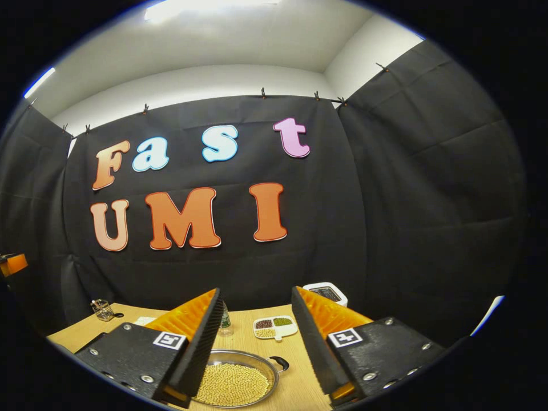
Estimate depth: the point at (245, 262). No need to be exact. Say it as you would aloud. -> Eighty-one centimetres.
Estimate depth: the point at (256, 144). No need to be exact. Say it as you would aloud. -> Ninety centimetres.
Estimate depth: the point at (112, 180). No need to be exact. Say it as you would aloud. -> Seventy-three centimetres.
Estimate depth: the point at (405, 232). No need to be exact. Say it as you would aloud. -> Sixty-seven centimetres.
Estimate depth: the point at (298, 341). No need to be exact. Say it as you would aloud. -> Forty-three centimetres.
